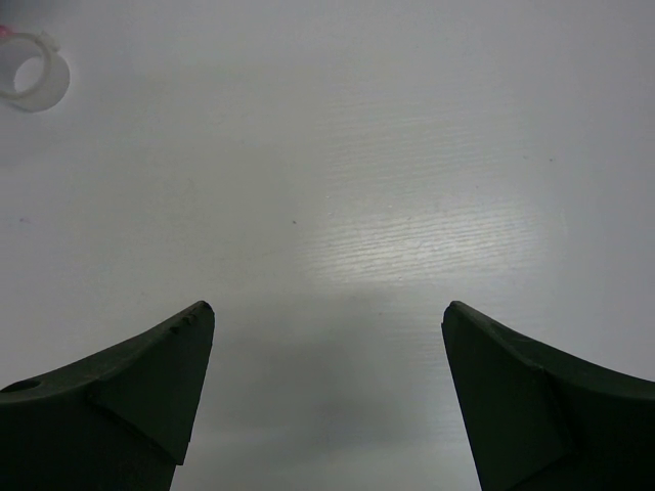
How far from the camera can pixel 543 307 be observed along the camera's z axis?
0.26 m

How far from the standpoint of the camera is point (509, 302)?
259 mm

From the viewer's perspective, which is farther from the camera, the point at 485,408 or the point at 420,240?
the point at 420,240

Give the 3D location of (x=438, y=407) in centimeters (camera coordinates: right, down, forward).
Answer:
(6.8, 10.2, 25.6)

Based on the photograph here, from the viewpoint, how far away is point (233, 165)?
0.28m

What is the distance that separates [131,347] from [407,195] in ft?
0.68

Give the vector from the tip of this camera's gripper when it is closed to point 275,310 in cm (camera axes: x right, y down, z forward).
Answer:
(-3.6, 1.8, 12.0)

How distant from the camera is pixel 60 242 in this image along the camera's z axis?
0.926 feet

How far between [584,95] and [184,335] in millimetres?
291

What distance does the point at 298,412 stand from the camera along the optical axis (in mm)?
261

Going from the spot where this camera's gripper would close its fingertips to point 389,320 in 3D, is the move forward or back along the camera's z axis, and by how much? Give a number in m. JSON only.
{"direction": "forward", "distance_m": 0.114}

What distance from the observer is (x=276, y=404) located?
0.26m

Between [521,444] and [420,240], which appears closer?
[521,444]

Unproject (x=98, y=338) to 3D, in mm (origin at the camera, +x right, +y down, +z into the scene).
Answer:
(-161, 62, 274)

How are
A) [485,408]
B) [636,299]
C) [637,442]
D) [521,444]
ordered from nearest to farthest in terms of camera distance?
1. [637,442]
2. [521,444]
3. [485,408]
4. [636,299]

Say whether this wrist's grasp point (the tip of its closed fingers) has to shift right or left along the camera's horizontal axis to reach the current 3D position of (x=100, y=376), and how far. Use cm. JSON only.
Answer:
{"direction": "left", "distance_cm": 4.4}

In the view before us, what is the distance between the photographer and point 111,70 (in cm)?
29.3

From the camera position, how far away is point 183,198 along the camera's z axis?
280 millimetres

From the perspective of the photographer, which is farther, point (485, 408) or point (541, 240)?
point (541, 240)

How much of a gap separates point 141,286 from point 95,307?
0.117 feet

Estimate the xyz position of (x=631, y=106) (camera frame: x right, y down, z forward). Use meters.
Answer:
(0.200, -0.095, 0.266)

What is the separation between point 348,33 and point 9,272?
0.967ft

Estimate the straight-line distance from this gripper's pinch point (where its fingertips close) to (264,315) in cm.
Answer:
12.9

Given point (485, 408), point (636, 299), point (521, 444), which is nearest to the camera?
point (521, 444)

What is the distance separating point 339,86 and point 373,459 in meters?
0.25

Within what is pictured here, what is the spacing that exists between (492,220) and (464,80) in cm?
9.9

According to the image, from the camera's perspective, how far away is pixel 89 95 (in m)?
0.29
